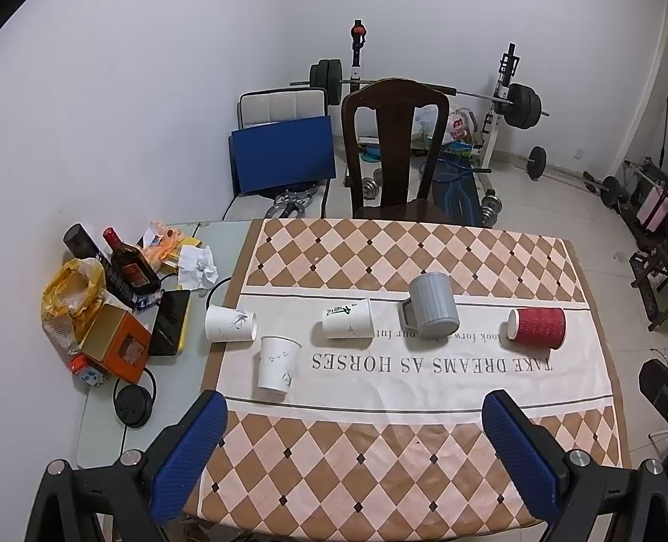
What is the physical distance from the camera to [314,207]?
1.266 metres

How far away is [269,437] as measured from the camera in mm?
455

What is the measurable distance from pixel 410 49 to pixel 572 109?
55.06 inches

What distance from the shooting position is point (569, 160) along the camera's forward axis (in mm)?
2087

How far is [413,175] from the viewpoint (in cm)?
193.7

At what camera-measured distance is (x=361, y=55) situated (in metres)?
1.741

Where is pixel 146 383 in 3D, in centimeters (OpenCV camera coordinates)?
(-38.8, 21.7, 52.1)

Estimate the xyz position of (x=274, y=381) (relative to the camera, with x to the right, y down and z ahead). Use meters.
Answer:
(-0.098, 0.175, 0.472)

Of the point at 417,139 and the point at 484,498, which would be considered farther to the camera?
the point at 417,139

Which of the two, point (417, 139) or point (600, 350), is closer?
point (600, 350)

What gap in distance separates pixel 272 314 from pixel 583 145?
2927mm

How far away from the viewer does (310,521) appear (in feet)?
1.192

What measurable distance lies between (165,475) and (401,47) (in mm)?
2302

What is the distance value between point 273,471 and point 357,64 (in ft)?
6.734

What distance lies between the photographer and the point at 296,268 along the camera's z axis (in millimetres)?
677

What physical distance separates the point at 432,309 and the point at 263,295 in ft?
1.114

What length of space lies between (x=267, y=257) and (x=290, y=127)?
2.614 feet

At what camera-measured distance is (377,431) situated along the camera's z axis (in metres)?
0.456

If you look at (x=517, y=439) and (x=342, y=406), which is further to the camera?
(x=342, y=406)

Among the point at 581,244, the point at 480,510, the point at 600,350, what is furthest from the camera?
the point at 581,244

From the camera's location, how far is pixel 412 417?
0.465 meters

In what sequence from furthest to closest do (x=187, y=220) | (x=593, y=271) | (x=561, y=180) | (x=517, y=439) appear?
1. (x=561, y=180)
2. (x=593, y=271)
3. (x=187, y=220)
4. (x=517, y=439)

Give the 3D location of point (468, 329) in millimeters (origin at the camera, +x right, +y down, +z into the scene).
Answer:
(264, 111, 564)
